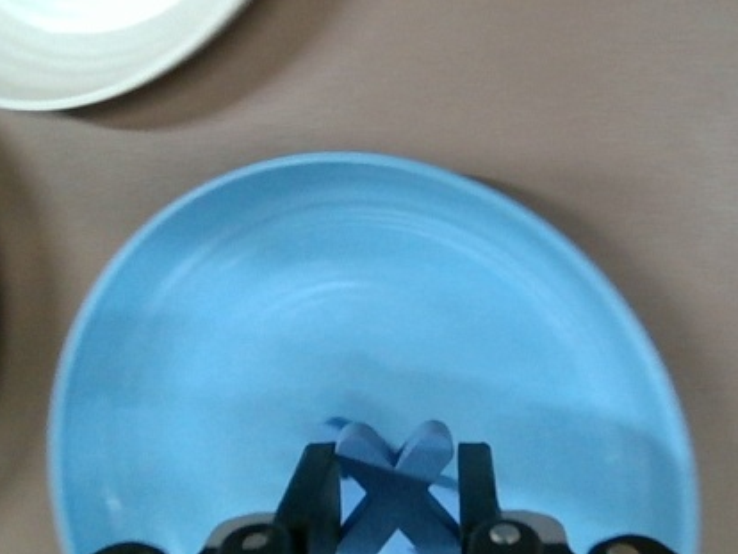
(1) Does the blue letter near column 391, row 496 fall at a range of less than 13 inches from the camera?
Solution: Yes
(2) What's the camera's distance to the blue plate near column 225, row 314? No need to be exact. Write numbers in words.
Solution: Nine inches
(3) Find the distance between the spot at column 626, row 27 and the camera. No need to be exact. Write numbers in words.
Solution: Eight inches
(4) Tell me: the spot at column 664, row 437 or the spot at column 220, row 136, which is nearer the camera?
Solution: The spot at column 664, row 437
(5) the depth at the spot at column 671, row 209? No need to be exact. Write numbers in words.
Solution: Eight inches
